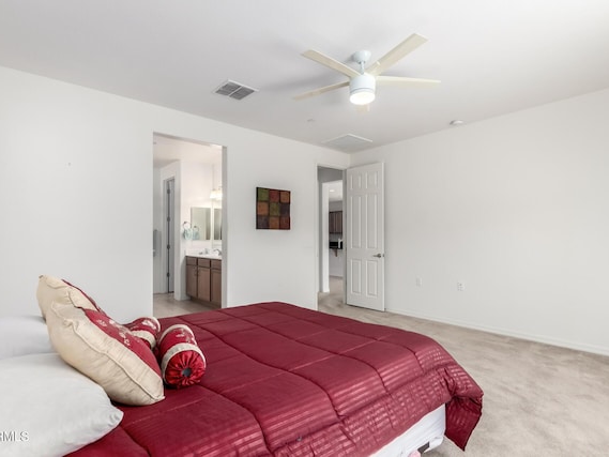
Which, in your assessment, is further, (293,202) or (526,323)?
(293,202)

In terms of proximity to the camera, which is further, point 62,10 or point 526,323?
point 526,323

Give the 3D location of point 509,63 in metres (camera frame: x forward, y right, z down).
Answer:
(2.96, 1.72, -1.38)

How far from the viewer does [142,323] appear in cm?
175

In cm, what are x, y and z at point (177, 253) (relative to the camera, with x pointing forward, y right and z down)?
(633, -235, 45)

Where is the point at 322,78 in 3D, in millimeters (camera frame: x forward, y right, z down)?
(3129, 161, -1347)

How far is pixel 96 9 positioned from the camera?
7.12ft

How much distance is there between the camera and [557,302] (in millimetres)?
3851

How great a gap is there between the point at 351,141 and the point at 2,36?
403 cm

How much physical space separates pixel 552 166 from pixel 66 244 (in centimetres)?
505

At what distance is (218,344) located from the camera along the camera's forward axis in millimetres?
1855

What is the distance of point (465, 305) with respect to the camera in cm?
457

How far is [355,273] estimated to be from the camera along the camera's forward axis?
230 inches

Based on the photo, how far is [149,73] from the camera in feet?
9.90

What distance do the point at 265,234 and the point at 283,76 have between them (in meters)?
2.29

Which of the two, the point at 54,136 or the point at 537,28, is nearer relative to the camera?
the point at 537,28

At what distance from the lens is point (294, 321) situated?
2.36m

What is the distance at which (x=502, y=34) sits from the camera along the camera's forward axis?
8.32ft

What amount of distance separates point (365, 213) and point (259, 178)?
191 cm

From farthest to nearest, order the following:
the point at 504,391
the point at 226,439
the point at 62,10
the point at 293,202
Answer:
the point at 293,202
the point at 504,391
the point at 62,10
the point at 226,439

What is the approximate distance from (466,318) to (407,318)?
2.55ft

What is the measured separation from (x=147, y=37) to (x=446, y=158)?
387cm

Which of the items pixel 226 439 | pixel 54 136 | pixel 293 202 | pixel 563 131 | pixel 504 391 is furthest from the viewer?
pixel 293 202
